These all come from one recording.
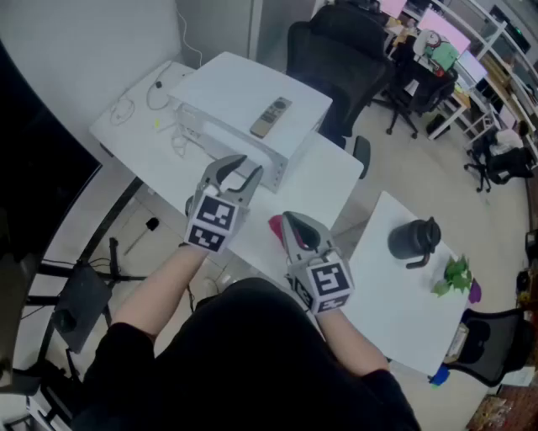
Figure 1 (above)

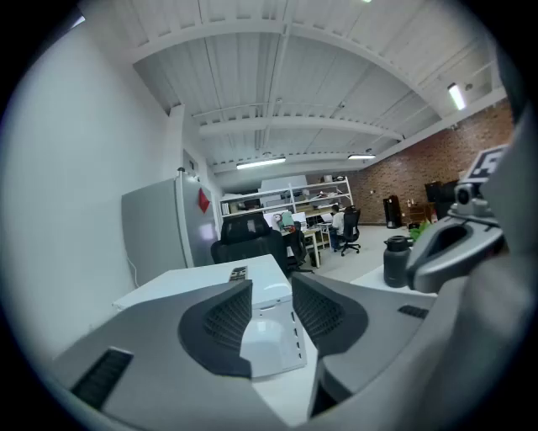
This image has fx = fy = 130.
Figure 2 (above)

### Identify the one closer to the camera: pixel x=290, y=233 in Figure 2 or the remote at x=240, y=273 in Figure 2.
The remote at x=240, y=273 in Figure 2.

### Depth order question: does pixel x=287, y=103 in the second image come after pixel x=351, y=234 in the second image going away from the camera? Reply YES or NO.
NO.

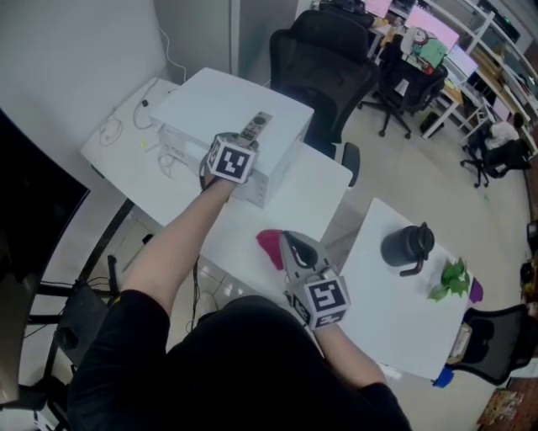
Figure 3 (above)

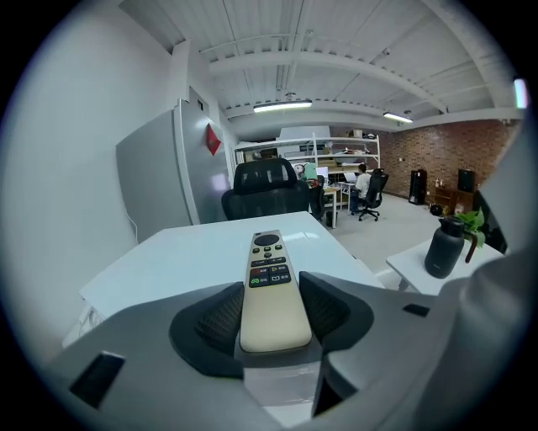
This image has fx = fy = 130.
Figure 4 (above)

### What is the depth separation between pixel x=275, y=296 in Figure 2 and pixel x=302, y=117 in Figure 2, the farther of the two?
6.1 feet.

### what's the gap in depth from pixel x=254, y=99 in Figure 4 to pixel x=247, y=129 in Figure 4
2.3 feet.

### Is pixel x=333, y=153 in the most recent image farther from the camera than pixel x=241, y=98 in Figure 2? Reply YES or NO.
YES.

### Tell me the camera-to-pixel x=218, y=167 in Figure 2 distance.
10.9 feet.

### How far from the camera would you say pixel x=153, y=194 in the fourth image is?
1.6 feet.

